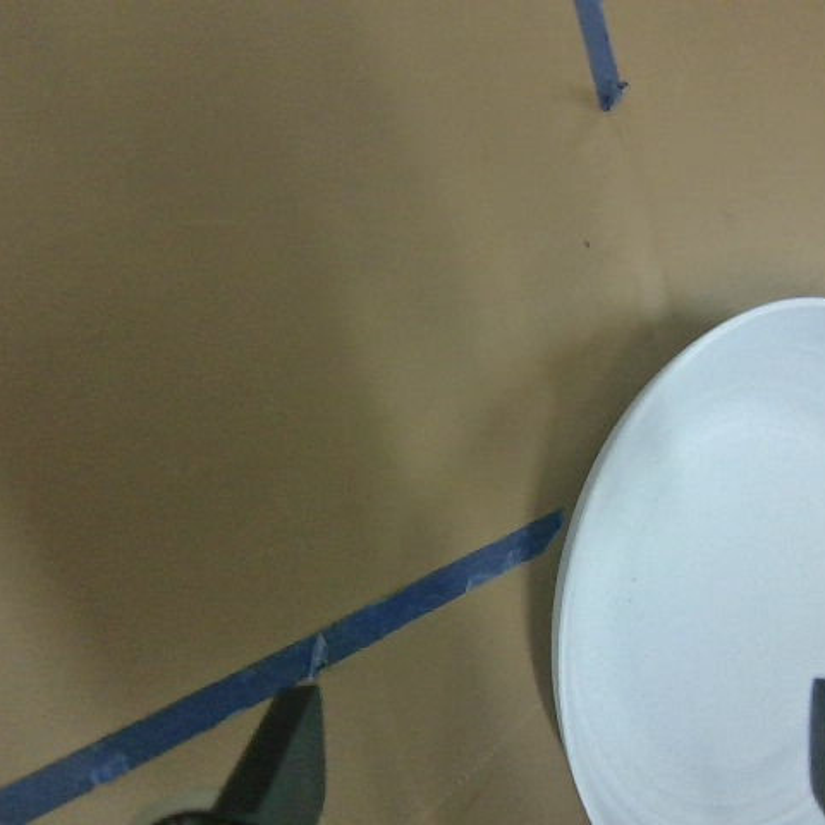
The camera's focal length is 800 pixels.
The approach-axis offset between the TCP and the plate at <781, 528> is 12.4 cm.
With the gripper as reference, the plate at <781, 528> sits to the right.
